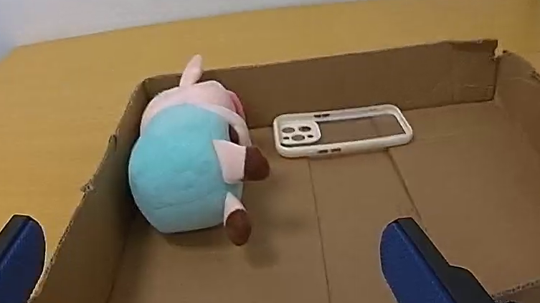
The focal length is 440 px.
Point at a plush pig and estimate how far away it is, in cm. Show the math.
Location: (192, 155)
Edge pixels: (141, 132), (269, 170)
Span in pixels = √((269 − 141)² + (170 − 132)²) = 134 px
Physical span ≈ 10.7 cm
Distance = focal length × physical span ÷ span in pixels = 440 × 10.7 ÷ 134 = 35.1 cm
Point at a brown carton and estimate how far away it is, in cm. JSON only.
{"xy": [523, 197], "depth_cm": 32.3}
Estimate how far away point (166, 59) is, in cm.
78.4
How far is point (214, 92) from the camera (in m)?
0.405
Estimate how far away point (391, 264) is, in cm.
10.2
